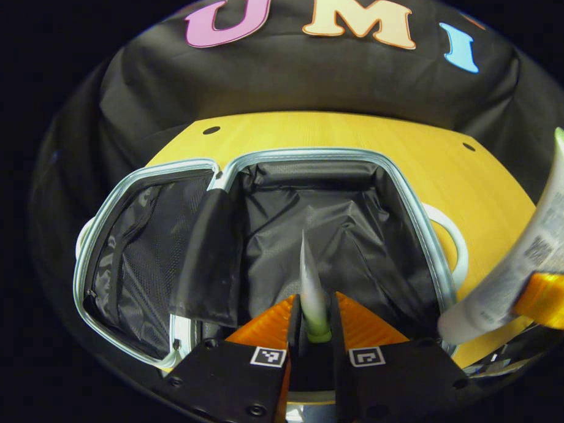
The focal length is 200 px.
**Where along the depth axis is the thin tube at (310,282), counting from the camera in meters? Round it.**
0.12

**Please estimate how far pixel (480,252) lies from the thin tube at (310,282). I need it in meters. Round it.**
0.31

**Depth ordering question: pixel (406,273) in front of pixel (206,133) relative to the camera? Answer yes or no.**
yes

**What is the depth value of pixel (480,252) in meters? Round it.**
0.19

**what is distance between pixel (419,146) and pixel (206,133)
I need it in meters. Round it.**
0.61

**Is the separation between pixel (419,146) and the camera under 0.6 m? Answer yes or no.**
yes

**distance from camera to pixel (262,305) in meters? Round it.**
0.19

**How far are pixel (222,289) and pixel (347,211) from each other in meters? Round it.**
0.20

